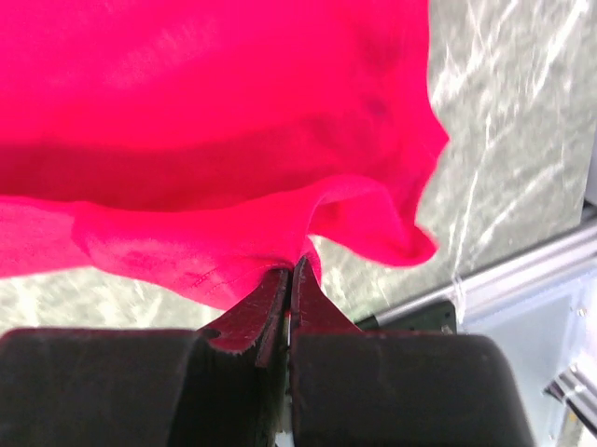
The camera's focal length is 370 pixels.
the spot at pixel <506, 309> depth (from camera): 41.3 centimeters
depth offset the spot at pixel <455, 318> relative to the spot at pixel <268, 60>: 17.1 centimeters
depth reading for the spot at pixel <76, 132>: 21.2 centimeters
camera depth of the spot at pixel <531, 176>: 32.6 centimeters
